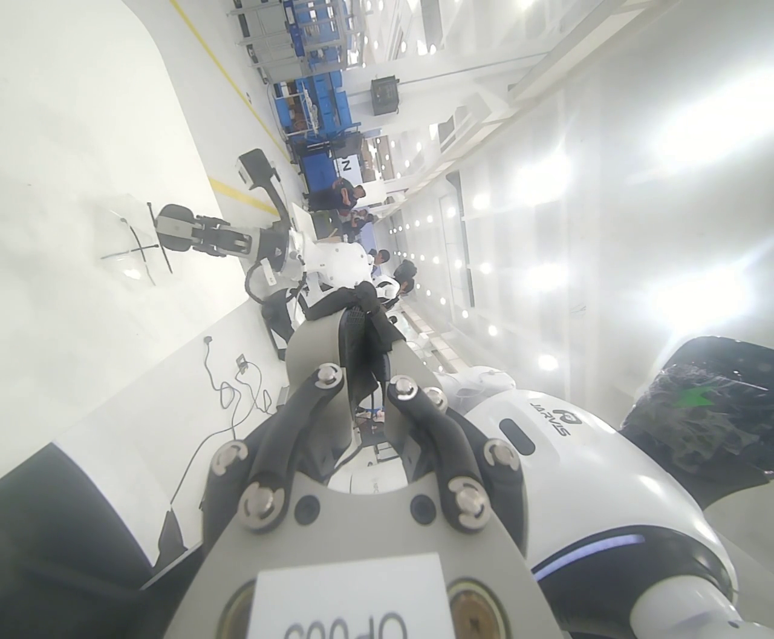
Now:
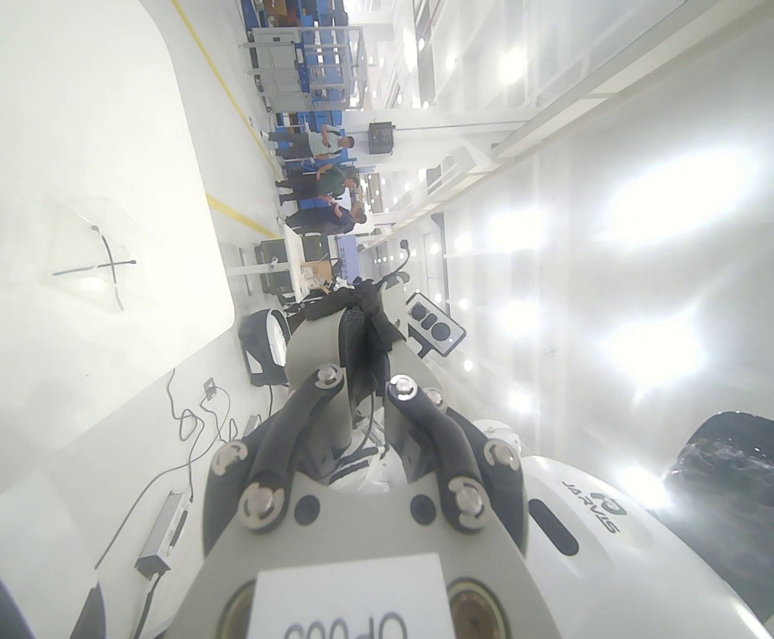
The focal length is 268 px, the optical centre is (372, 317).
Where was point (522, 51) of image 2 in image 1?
out of view
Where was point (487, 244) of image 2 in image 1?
[507, 201]
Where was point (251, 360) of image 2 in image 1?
[276, 337]
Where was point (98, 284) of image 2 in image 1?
[132, 265]
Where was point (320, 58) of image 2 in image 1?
[313, 13]
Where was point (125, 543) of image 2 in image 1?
[190, 489]
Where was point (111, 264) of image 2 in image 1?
[140, 248]
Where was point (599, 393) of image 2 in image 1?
[632, 348]
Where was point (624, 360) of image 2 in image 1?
[661, 312]
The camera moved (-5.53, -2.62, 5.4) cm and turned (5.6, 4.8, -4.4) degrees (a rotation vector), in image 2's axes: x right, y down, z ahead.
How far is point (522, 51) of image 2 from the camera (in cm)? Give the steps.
Match in image 1: out of view, so can't triangulate
Depth by eye ≈ 395.9 cm
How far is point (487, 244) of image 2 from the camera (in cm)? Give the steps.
Match in image 1: (507, 201)
Lens distortion: small
Without the rotation = (507, 201) rotated by (-5.6, -4.8, 4.4) degrees = (483, 244)
Shift in x = 483 − 487 = -4 px, too small to triangulate
Depth by eye ≈ 522.1 cm
